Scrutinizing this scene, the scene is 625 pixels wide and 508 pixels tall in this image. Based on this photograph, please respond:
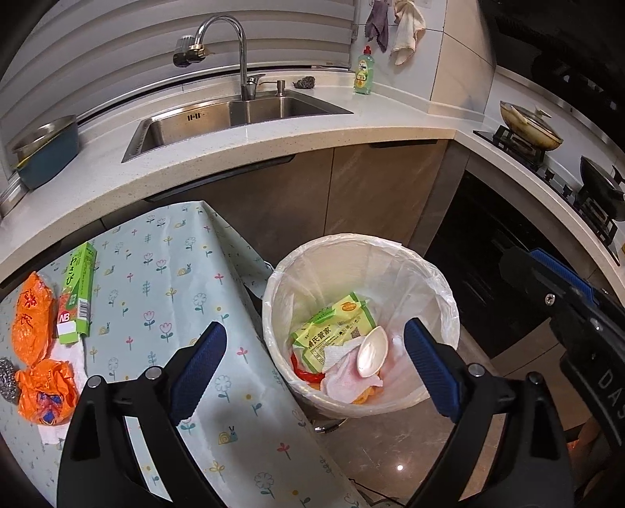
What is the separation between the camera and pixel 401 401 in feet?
0.65

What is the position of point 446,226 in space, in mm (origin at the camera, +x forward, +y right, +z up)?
(871, 541, 109)

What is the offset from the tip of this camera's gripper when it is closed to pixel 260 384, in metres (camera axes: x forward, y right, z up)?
(0.058, -0.047, -0.082)

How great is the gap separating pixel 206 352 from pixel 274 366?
14.4 centimetres

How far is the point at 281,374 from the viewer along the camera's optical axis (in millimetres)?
215

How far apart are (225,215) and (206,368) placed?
431mm

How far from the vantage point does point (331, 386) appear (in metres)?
0.34

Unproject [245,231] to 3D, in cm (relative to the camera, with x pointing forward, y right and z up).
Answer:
(53.1, -15.4, 5.1)

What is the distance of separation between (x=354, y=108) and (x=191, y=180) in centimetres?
51.5

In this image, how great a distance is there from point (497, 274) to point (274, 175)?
0.84 metres

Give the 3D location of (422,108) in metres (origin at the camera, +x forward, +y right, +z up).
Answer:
(0.718, 0.408, 0.545)

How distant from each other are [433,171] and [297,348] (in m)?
0.77

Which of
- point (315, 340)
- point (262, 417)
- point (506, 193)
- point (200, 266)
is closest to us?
point (262, 417)

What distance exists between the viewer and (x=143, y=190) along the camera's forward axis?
32.1cm

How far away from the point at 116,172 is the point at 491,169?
1002mm

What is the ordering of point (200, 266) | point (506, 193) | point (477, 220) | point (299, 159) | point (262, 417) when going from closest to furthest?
point (262, 417), point (200, 266), point (299, 159), point (506, 193), point (477, 220)

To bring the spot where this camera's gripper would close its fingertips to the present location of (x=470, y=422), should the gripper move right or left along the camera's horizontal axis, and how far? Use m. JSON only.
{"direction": "right", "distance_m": 0.044}

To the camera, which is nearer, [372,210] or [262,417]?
[262,417]

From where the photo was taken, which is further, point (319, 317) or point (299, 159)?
point (299, 159)

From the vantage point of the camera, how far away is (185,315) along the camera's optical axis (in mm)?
227

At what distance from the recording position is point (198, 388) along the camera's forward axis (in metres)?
0.08

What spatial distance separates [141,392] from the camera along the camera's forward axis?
0.06 metres

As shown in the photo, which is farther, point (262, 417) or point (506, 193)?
point (506, 193)

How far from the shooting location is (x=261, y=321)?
0.27 meters

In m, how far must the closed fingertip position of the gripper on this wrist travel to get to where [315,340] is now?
0.28

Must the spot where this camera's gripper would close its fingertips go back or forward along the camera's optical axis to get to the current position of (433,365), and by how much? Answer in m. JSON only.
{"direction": "back", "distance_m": 0.054}

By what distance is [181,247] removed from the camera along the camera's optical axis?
0.29 metres
